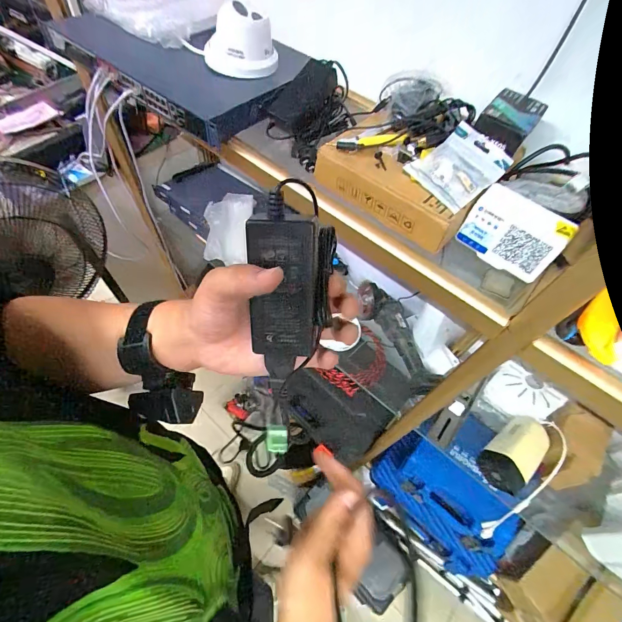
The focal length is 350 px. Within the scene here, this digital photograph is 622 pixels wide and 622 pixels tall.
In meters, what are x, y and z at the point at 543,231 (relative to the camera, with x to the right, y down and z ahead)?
(0.277, -0.095, 0.415)

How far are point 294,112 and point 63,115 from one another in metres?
0.791

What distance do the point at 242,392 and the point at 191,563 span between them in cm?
118.0

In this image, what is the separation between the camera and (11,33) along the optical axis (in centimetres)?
116.4

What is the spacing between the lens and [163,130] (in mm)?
1031

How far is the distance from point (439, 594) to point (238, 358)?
4.775 feet

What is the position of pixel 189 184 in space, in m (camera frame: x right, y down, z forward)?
(-0.369, -0.386, 1.058)

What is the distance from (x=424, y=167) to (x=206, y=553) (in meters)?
0.482

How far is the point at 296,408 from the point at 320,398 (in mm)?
90

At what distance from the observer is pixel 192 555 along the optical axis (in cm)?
29.8

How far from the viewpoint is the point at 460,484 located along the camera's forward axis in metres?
0.925

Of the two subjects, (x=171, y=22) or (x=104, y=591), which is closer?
(x=104, y=591)

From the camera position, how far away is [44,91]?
3.679 feet

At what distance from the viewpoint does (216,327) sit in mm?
267

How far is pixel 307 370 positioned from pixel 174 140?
807 millimetres

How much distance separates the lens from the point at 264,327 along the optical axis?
252mm

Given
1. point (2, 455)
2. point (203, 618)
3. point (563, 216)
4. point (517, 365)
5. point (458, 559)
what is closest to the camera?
point (2, 455)

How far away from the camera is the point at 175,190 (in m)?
1.048

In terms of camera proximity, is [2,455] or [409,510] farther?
[409,510]

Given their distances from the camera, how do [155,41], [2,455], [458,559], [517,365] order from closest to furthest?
1. [2,455]
2. [155,41]
3. [517,365]
4. [458,559]

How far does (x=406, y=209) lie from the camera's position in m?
0.431

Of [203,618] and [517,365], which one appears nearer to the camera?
[203,618]

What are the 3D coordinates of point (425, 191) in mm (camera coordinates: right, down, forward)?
(143, -149, 432)
